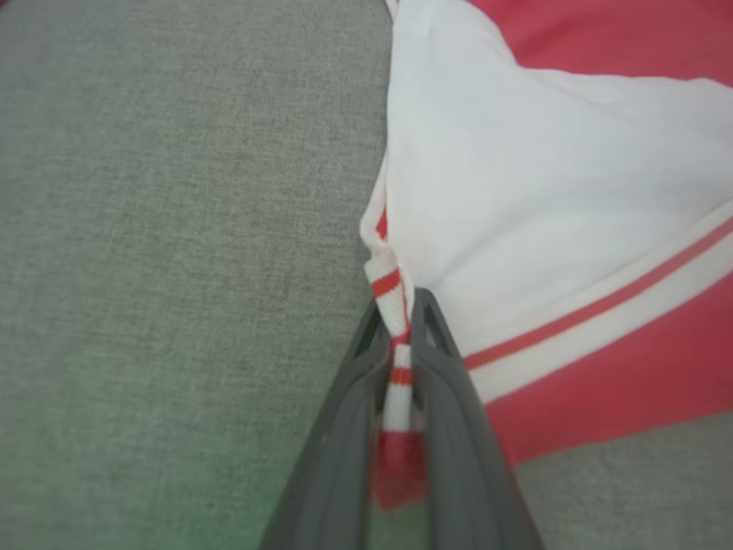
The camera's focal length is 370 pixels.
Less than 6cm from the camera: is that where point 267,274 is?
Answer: No
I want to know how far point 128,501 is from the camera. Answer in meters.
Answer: Around 0.092m.
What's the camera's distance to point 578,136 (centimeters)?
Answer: It's about 12.0cm away.
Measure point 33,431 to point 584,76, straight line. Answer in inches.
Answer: Approximately 8.2in.
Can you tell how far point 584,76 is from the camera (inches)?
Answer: It's 5.3in away.
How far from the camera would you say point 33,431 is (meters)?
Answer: It's 0.097m away.
